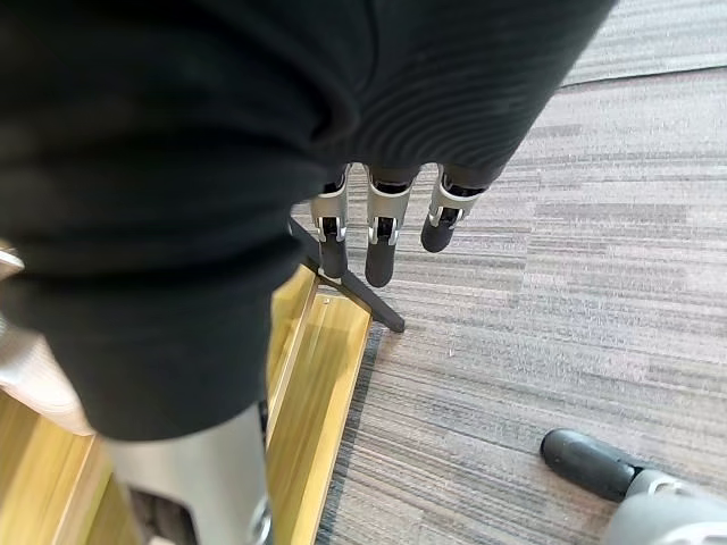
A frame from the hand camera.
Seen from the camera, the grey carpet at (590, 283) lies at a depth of 0.530 m.
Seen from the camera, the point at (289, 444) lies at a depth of 0.537 m.
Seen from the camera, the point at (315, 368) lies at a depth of 0.565 m.
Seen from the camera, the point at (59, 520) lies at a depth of 0.235 m.
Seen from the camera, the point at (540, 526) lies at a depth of 0.461 m.
